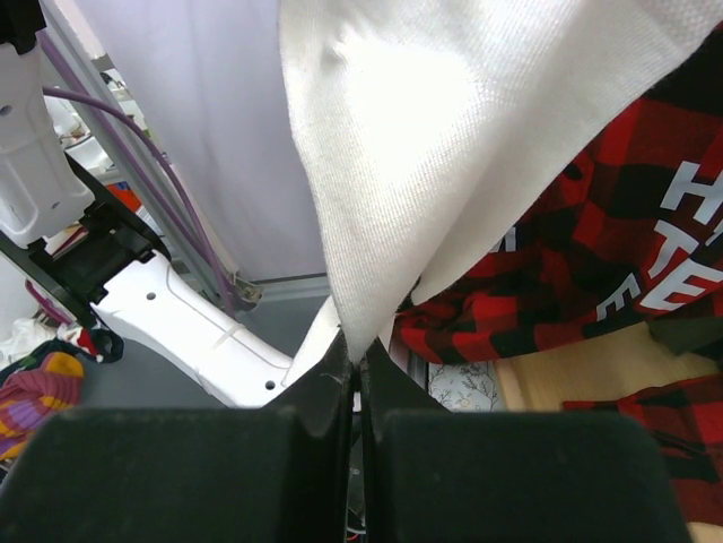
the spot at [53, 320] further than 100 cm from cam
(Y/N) N
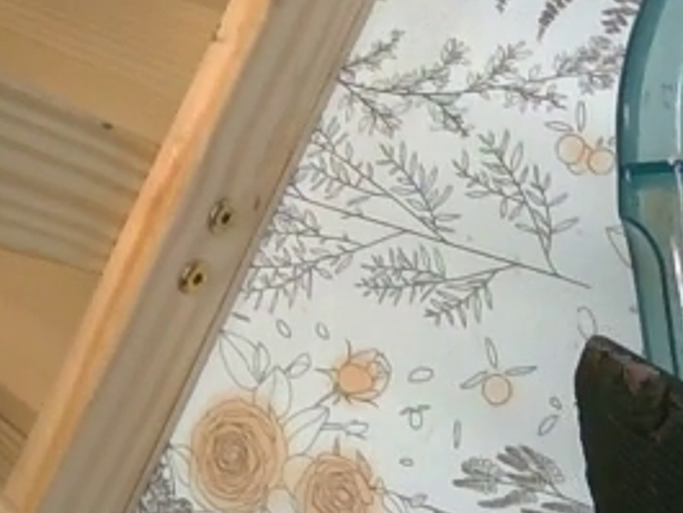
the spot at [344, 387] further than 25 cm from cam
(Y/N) Y
